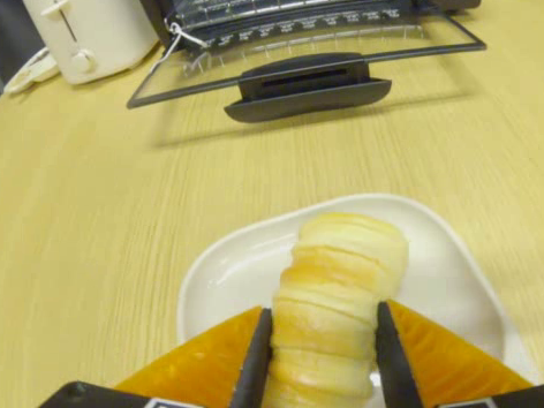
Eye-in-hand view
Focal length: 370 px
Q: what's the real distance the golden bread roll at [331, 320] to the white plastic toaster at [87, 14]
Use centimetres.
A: Around 38.8 cm.
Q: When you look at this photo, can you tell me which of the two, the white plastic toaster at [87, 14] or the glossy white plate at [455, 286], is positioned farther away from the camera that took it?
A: The white plastic toaster, by depth.
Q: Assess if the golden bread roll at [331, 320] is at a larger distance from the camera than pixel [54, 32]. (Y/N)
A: N
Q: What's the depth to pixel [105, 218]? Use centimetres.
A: 22.8 cm or so.
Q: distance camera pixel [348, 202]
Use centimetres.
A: It's roughly 18.8 cm from the lens.
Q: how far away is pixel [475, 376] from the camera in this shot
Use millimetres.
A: 83 mm or so.
